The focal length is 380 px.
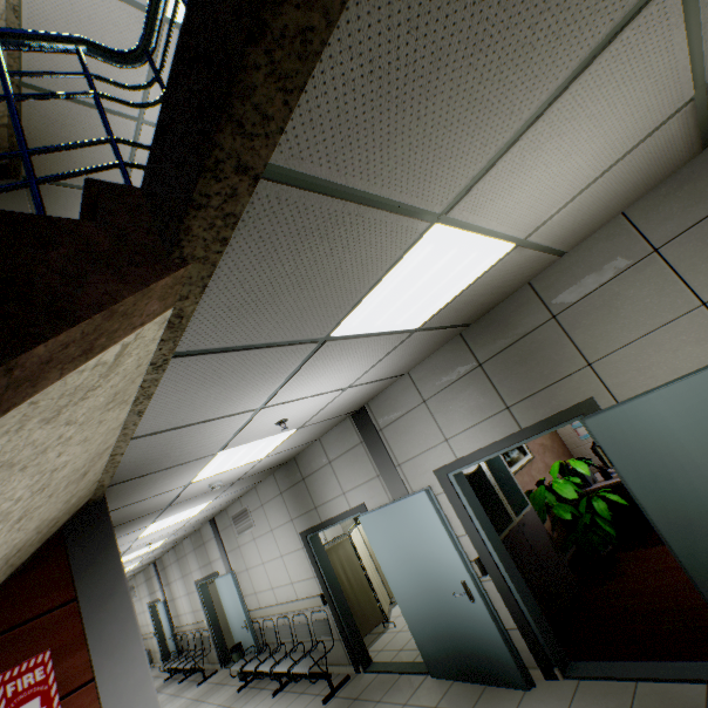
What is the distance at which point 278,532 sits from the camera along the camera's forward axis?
6814 millimetres

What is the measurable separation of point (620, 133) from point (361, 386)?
9.16ft

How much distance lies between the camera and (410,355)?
3.76 metres

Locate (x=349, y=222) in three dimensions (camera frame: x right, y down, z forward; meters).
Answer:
(-0.02, -0.51, 1.46)

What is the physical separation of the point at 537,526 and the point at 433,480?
5.85 feet

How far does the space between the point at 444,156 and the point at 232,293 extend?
96 cm

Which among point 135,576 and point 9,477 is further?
point 135,576

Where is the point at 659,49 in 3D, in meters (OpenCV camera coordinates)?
(1.13, -1.12, 1.43)

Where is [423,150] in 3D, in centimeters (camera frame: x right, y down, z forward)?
(24, -70, 131)

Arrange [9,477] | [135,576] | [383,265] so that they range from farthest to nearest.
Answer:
[135,576] > [383,265] > [9,477]

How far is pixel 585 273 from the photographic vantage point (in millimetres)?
3098

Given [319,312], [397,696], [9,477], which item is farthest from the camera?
[397,696]

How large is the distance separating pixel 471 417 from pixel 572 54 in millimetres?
3175

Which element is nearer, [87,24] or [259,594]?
[87,24]

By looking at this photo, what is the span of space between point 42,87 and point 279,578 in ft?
25.2

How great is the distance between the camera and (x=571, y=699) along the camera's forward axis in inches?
128

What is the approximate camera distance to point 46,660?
2277mm

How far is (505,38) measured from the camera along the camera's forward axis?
1.08 meters

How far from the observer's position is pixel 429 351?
3.95 m

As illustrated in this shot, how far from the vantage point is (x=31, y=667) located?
2227 millimetres

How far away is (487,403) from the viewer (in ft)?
12.4

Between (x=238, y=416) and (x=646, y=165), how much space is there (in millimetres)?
3197
